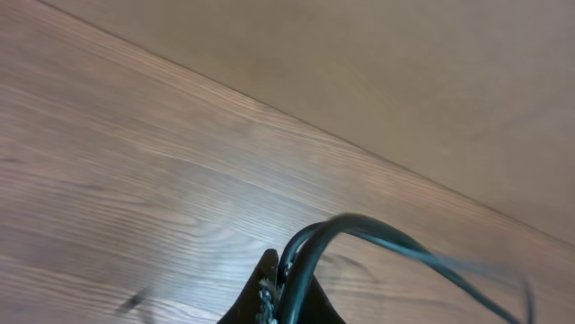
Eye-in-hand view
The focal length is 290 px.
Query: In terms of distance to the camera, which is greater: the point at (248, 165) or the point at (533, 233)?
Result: the point at (533, 233)
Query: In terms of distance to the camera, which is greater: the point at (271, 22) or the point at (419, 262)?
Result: the point at (419, 262)
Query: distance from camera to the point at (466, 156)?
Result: 572 millimetres
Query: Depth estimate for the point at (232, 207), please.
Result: 503 millimetres
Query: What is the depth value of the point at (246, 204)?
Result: 513 millimetres
